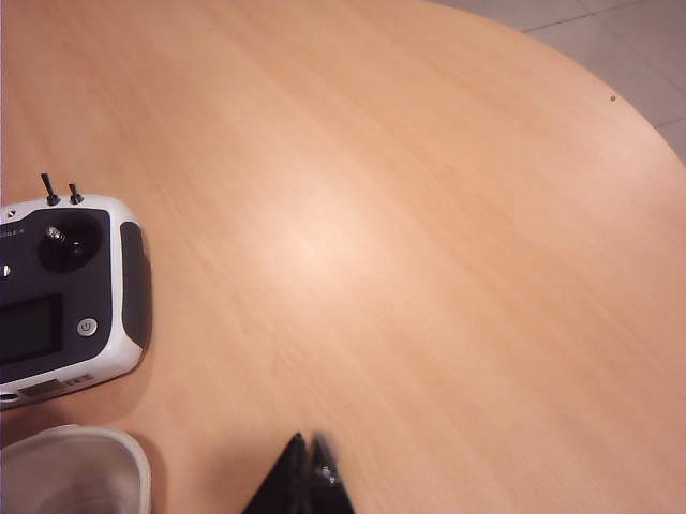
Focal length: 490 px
What distance separates the remote controller at (64, 293) from the camera?
[A] 203 mm
[B] 339 mm

[B]

How distant is the remote controller at (64, 293) from the surface at (205, 63)?
[A] 550 mm
[B] 204 mm
[C] 125 mm
[D] 335 mm

[D]

What depth would a depth sensor at the camera report for the surface at (504, 141)?
[A] 286 mm
[B] 458 mm

[B]

Give me the range from the camera to the surface at (178, 153).
[A] 136 mm
[B] 207 mm
[C] 483 mm
[D] 316 mm

[C]

From where this photo was taken, how far away is the surface at (16, 383)?
[A] 459 mm
[B] 318 mm
[C] 664 mm

[B]

How far into the scene is the surface at (396, 436), counting from the camera?
[A] 480 mm
[B] 213 mm
[C] 320 mm

[C]

depth from camera for the surface at (602, 247)
[A] 386 mm
[B] 555 mm
[C] 799 mm
[D] 268 mm

[A]

